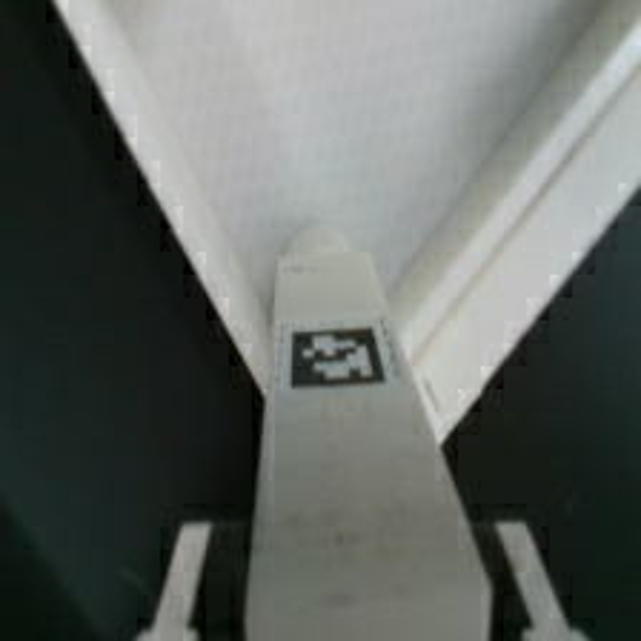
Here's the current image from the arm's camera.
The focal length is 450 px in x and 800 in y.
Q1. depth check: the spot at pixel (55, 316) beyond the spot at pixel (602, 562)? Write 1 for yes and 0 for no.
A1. 0

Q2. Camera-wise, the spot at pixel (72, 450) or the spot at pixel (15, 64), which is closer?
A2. The spot at pixel (15, 64).

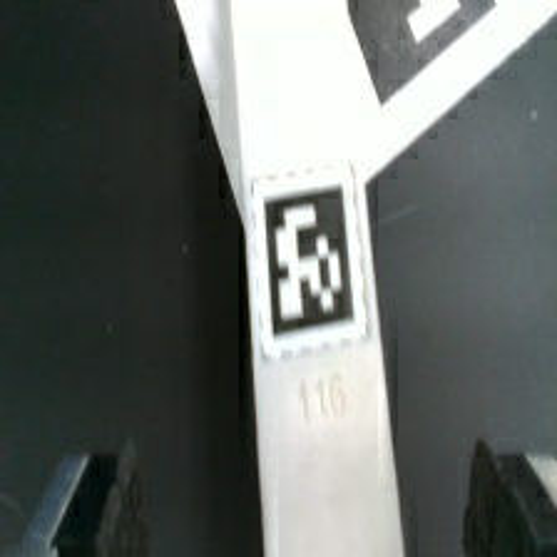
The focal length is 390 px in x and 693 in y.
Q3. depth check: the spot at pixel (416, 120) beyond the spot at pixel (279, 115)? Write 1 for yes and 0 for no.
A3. 1

